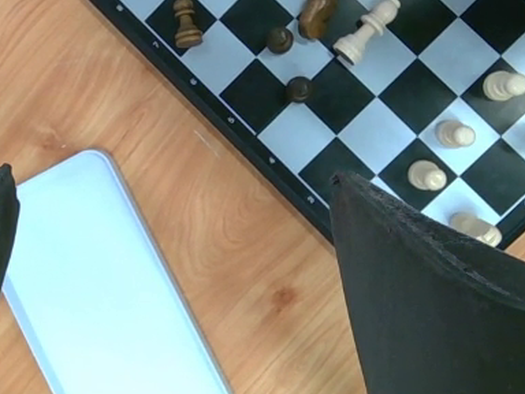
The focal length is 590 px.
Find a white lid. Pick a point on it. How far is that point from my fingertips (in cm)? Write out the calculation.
Where the fingertips would meet: at (173, 182), depth ≈ 14.9 cm
White lid: at (116, 298), depth ≈ 37.1 cm
Ahead = object depth − fingertip depth = 37.1 − 14.9 = 22.2 cm
Right of the fingertips ≈ -3.7 cm
Down from the fingertips ≈ 10.0 cm
Distance = √(ahead² + right² + down²) = √(22.2² + (-3.7)² + 10.0²) = 24.6 cm
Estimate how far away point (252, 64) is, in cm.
34.7
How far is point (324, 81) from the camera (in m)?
0.341
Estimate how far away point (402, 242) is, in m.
0.103
